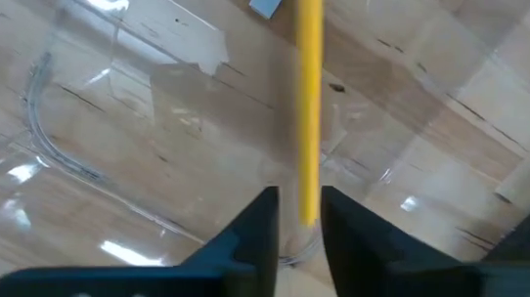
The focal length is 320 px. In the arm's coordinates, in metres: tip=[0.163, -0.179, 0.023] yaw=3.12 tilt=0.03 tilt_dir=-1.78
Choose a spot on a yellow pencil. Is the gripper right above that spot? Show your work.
Yellow pencil: pixel (311, 131)
Spot straight below the gripper: (297, 163)
Error right in the image ≈ 0.006 m
Error up in the image ≈ 0.015 m
Image right, in the arm's axes = (cos(yaw), sin(yaw)) = (cos(3.12), sin(3.12)) = (-1.000, 0.022)
Image up, in the arm's axes = (-sin(yaw), cos(yaw)) = (-0.022, -1.000)
Move = error right × image right + error up × image up = 0.006 × (-1.000, 0.022) + 0.015 × (-0.022, -1.000) = (-0.006, -0.015) m
Target = tip + move = (0.163, -0.179) + (-0.006, -0.015) = (0.157, -0.194) m
Distance to move = √((-0.006)² + (-0.015)²) = 0.016 m
Lined up (within 0.02 m)? 0.016 < 0.02, so yes
